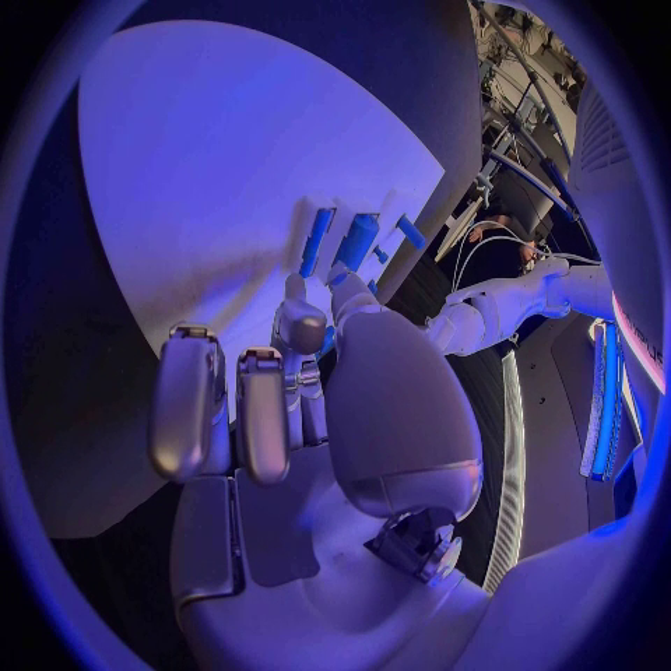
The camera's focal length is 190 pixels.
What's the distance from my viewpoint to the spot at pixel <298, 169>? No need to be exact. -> around 93 mm
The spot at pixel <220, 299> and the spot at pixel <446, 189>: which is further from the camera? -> the spot at pixel <446, 189>
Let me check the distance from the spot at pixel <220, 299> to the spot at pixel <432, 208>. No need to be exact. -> around 430 mm
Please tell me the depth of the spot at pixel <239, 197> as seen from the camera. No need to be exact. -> around 80 mm
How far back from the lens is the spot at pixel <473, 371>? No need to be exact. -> around 1685 mm
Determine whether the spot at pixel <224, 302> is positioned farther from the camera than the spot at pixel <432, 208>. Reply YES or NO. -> NO
